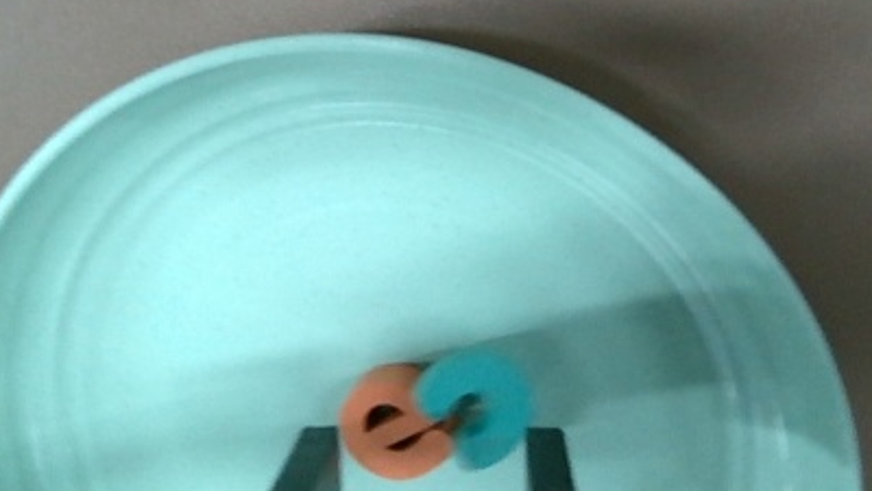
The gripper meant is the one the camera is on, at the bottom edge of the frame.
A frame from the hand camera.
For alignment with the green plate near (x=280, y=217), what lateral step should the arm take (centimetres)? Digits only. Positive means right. -3.4
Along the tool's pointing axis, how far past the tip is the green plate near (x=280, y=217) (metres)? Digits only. 0.026
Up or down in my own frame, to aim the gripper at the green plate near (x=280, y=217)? up
